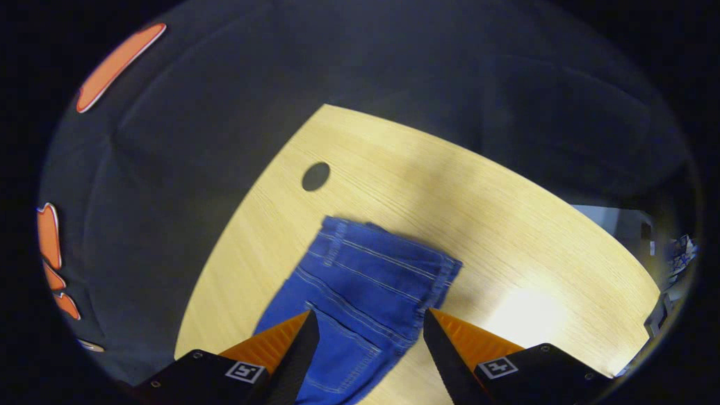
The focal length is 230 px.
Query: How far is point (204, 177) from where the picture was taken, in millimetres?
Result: 309 mm
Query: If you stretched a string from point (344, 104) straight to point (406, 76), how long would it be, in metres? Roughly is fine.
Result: 0.16 m
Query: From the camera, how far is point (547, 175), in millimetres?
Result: 475 mm
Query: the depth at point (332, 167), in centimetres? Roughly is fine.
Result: 33 cm
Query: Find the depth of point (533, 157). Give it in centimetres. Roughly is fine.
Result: 49 cm
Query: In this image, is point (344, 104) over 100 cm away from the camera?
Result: no
